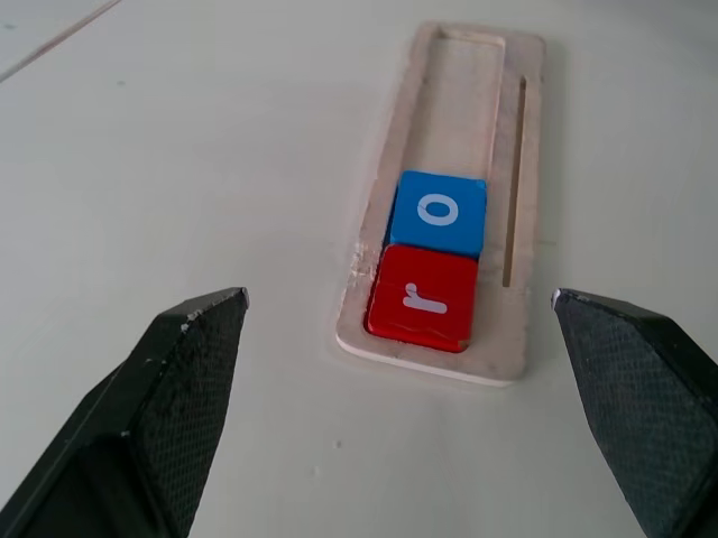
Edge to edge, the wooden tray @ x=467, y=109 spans 5.8 centimetres.
